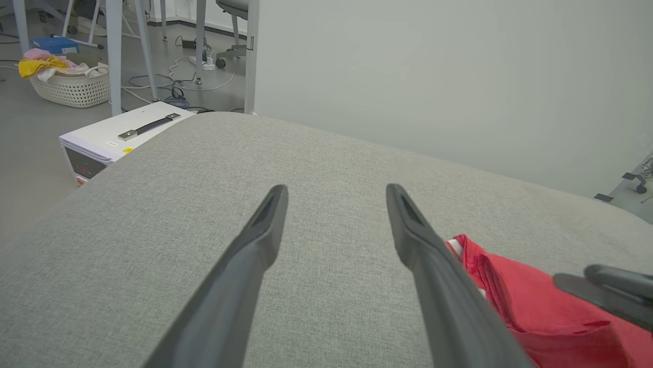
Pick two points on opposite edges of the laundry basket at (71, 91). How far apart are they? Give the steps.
Real span ≈ 13.4 cm
Edge pixels: (69, 75), (74, 107)
Span in the image = √((74 − 69)² + (107 − 75)²) = 32 px
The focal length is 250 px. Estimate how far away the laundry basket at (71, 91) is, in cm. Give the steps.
Depth = focal length × real span ÷ span in the image = 250 × 13.4 ÷ 32 = 104.7 cm
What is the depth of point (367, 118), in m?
0.734
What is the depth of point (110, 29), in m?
0.806
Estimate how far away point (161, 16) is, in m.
2.181
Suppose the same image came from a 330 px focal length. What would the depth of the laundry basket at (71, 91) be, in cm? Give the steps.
Depth = focal length × real span ÷ span in the image = 330 × 13.4 ÷ 32 = 138.2 cm
